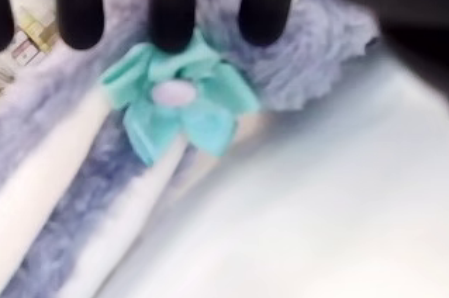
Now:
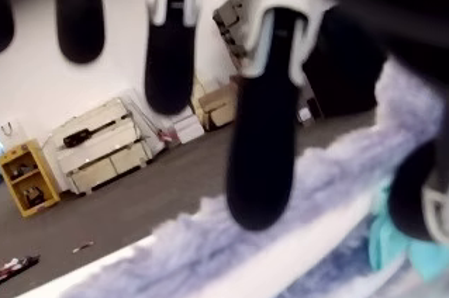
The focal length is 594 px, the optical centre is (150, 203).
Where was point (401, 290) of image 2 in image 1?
[202, 173]
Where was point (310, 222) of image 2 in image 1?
[38, 145]
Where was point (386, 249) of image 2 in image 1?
[148, 138]
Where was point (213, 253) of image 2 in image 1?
out of view
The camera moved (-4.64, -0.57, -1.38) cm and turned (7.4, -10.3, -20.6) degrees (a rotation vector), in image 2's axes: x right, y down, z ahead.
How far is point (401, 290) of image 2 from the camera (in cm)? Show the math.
Match in image 1: (202, 173)
Lens distortion: too large to triangulate
Estimated depth ~ 21.0 cm
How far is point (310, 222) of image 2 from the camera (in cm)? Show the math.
Match in image 1: (38, 145)
Lens distortion: too large to triangulate
Estimated depth ~ 17.2 cm
